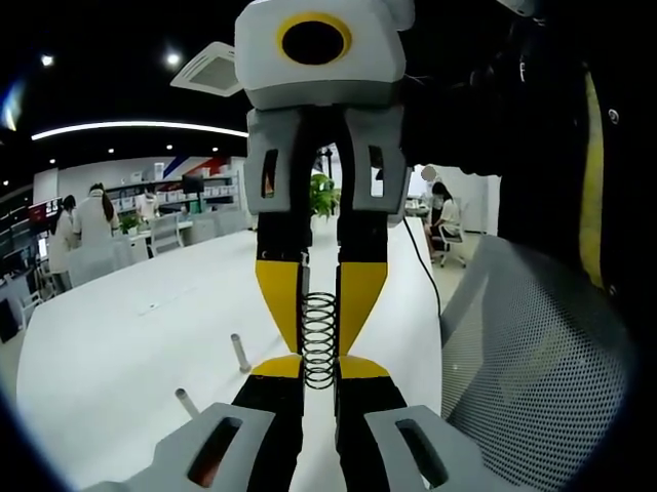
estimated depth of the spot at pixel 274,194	10 centimetres
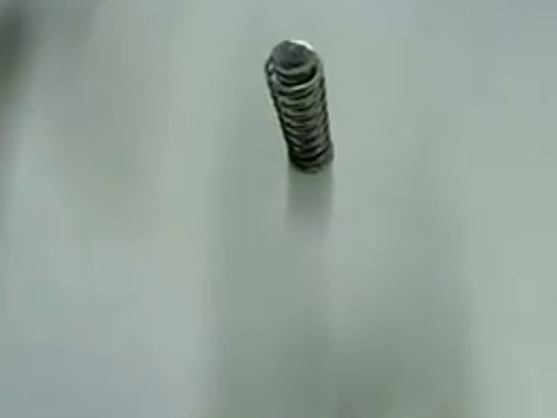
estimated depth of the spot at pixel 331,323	15 centimetres
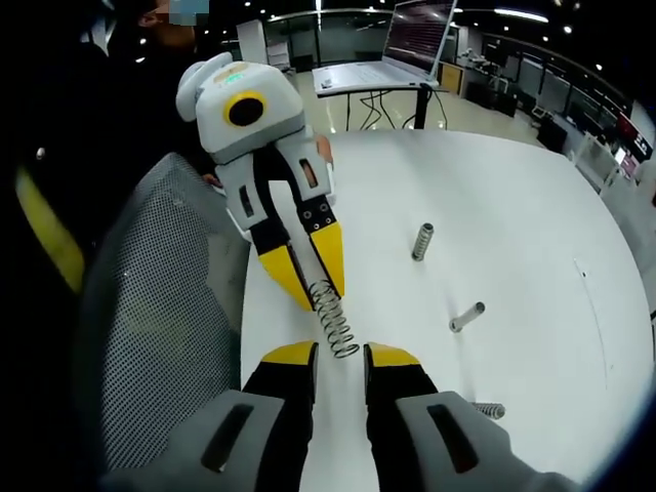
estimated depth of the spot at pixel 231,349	23 centimetres
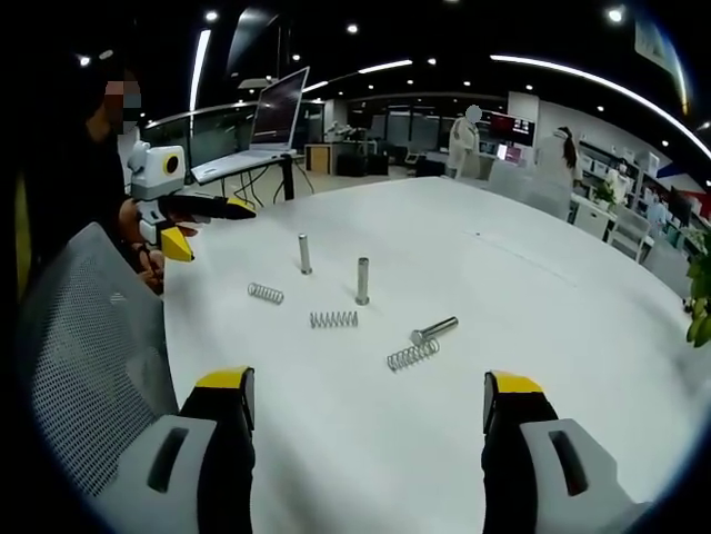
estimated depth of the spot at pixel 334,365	21 centimetres
